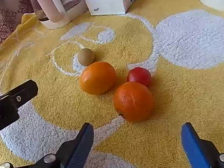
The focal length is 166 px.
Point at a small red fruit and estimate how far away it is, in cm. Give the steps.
Location: (139, 76)
Opposite edges: (128, 73), (151, 79)
Size in the image = √((151 - 128)² + (79 - 73)²) = 24 px
Actual size ≈ 2.7 cm
Distance = focal length · actual size / size in the image = 166 · 2.7 / 24 = 18.7 cm
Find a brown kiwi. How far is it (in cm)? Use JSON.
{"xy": [86, 56], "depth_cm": 23.1}
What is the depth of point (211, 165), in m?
0.071
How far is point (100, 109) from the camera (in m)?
0.189
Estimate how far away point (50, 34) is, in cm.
35.0
